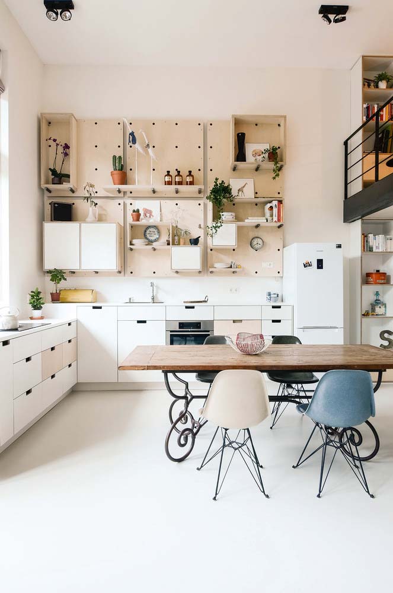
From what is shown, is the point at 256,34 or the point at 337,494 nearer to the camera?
the point at 337,494

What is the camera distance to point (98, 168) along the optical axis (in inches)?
189

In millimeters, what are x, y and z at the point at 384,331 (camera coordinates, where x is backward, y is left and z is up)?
(-4789, -2485, -459)

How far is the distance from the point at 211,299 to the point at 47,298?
7.10 ft

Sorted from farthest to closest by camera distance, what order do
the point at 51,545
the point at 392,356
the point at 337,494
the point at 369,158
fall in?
the point at 369,158 → the point at 392,356 → the point at 337,494 → the point at 51,545

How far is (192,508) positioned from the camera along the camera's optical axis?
6.68ft

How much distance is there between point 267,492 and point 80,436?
168 cm

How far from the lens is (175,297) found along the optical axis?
4.88 meters

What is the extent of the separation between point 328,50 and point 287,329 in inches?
139

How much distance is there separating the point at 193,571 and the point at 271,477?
0.95 m

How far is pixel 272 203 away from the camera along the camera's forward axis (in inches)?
183

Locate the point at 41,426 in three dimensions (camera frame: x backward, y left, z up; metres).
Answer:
(-3.33, 1.43, -1.20)

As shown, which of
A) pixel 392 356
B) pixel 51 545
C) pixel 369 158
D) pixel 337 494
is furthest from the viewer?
pixel 369 158

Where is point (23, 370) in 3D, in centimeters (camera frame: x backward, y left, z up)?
(-297, 142, -61)

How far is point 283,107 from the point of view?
4930 millimetres

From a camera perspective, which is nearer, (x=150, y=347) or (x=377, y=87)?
(x=150, y=347)

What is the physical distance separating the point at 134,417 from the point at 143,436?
19.1 inches

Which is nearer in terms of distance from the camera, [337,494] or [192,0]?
[337,494]

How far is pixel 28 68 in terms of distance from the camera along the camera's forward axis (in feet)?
14.2

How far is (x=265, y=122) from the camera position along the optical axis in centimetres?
483

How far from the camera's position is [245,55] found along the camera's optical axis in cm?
463

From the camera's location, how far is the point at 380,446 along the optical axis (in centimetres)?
288

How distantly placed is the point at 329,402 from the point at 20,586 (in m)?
1.77
